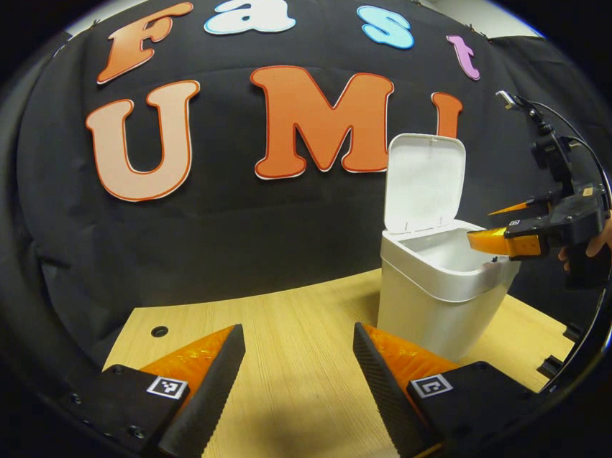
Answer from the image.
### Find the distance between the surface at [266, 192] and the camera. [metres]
0.520 m.

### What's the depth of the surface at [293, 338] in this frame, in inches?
19.9 in.

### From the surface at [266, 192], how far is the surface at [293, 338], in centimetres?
40.5 cm.

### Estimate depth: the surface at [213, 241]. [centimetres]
52.4 cm.

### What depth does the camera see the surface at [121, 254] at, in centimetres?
43.9 cm.

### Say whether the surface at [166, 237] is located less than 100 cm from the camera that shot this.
Yep.

